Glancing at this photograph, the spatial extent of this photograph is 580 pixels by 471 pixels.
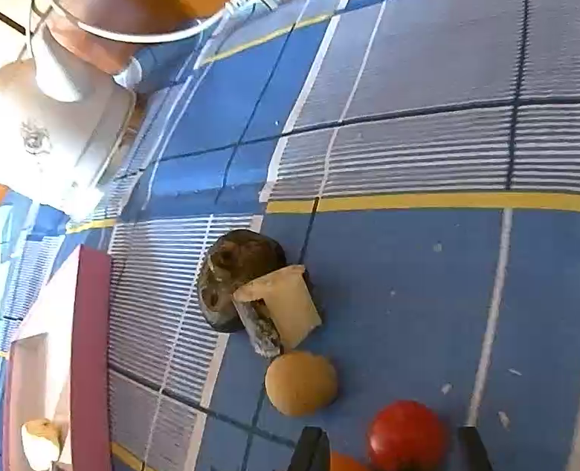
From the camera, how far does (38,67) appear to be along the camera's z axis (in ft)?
1.191

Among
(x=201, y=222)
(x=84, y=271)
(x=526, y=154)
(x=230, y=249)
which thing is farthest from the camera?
(x=84, y=271)

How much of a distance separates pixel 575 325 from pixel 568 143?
72 mm

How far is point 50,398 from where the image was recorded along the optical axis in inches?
13.88

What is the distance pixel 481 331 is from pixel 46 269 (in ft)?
1.628

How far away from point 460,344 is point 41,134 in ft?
1.320

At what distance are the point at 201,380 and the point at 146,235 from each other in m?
0.134

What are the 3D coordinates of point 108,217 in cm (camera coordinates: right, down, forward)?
(-16.4, -2.1, 39.1)

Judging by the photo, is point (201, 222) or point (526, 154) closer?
point (526, 154)

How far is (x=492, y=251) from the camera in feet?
0.503

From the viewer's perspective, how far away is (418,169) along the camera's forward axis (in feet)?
0.627

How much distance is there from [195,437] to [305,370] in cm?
8.8

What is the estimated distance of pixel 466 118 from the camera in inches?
7.31

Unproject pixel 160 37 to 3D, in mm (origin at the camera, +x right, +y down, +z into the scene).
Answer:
(-120, -177, 371)

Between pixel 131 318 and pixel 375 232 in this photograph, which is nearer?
pixel 375 232

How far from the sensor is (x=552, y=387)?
119 millimetres

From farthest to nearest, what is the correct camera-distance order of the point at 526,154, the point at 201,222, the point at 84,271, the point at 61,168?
the point at 61,168, the point at 84,271, the point at 201,222, the point at 526,154

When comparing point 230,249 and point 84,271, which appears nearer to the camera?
point 230,249

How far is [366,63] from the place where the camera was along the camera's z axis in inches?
9.77

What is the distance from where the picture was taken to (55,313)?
0.388 metres

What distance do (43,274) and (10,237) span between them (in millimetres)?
418

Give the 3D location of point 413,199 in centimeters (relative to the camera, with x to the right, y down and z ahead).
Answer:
(5.1, -1.6, 18.7)

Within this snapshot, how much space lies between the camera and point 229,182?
0.918 feet
